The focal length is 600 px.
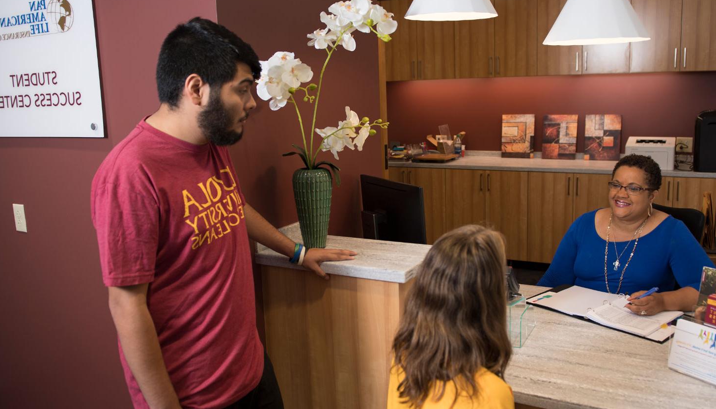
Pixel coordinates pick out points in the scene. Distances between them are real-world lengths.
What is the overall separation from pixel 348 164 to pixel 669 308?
1.40 m

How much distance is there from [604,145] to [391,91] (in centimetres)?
218

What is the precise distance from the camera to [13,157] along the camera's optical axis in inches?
97.2

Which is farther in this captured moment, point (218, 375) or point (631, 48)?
point (631, 48)

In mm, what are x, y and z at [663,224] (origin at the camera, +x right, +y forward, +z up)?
(1266, 2469, -81)

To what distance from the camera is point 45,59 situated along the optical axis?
2255 mm

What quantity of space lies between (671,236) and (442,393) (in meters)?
1.63

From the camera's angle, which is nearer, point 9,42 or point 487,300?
point 487,300

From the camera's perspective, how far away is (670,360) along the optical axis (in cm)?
172

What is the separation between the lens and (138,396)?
1500 millimetres

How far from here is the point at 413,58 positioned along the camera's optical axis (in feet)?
18.7

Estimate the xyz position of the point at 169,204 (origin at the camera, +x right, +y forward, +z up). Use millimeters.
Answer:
(-447, 1408, -1)

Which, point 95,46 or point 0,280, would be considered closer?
point 95,46

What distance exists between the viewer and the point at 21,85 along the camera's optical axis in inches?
92.2

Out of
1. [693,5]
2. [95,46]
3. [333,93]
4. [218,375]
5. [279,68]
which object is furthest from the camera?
[693,5]

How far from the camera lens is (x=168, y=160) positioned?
4.71 feet

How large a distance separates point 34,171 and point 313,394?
1445 mm

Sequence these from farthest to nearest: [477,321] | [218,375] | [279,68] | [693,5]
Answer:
[693,5] > [279,68] > [218,375] > [477,321]

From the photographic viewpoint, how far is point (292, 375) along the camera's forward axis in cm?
214

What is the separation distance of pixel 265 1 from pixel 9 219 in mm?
1480

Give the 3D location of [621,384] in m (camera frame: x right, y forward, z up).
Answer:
(0.73, 1.65, -0.50)

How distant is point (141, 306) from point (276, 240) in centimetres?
63

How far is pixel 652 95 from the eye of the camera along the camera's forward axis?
5.11 metres
